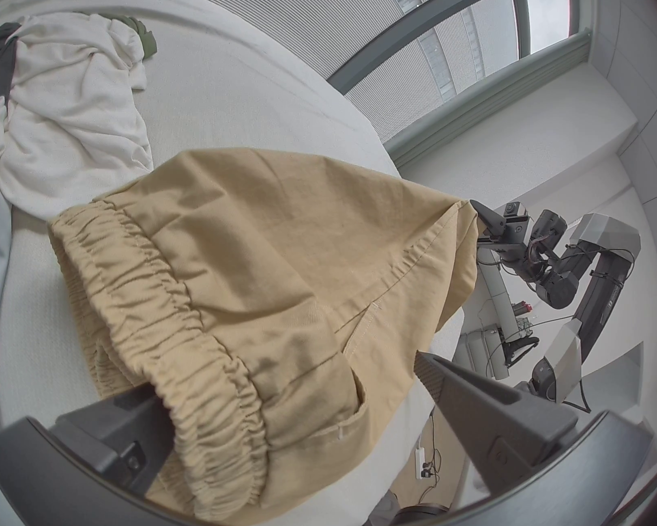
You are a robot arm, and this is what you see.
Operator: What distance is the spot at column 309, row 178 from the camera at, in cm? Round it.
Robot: 15 cm
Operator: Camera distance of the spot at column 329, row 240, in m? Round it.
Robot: 0.17 m
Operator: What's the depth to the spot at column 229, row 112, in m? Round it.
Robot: 0.22 m
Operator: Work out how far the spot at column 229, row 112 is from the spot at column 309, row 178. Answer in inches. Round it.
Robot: 8 in
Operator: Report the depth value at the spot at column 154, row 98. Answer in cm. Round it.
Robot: 14 cm
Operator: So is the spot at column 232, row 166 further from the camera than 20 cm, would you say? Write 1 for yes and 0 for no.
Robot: 0
